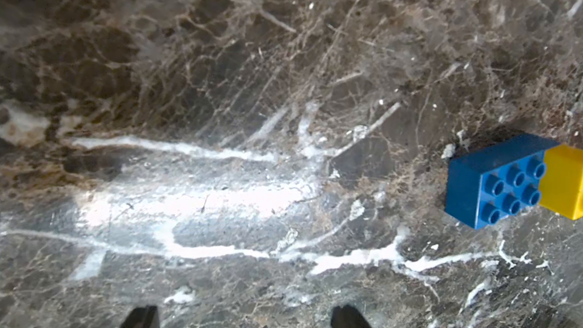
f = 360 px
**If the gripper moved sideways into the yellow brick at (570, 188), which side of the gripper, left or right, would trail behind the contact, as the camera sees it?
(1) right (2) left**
2

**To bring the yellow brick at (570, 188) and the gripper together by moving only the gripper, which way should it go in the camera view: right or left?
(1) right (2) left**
1

